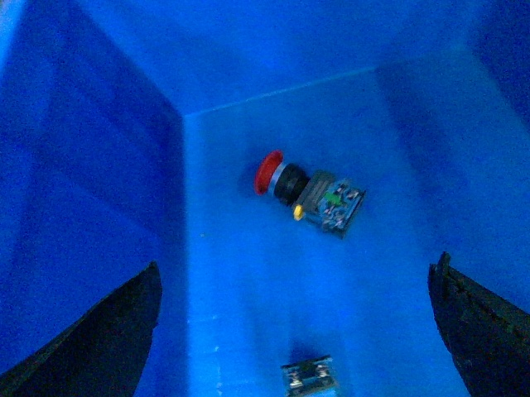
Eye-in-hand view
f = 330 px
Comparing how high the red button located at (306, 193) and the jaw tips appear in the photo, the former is higher.
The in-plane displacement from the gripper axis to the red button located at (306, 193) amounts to 24mm to the right and 53mm down.
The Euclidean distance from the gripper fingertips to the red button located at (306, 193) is 161mm.
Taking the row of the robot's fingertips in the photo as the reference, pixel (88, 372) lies below it.
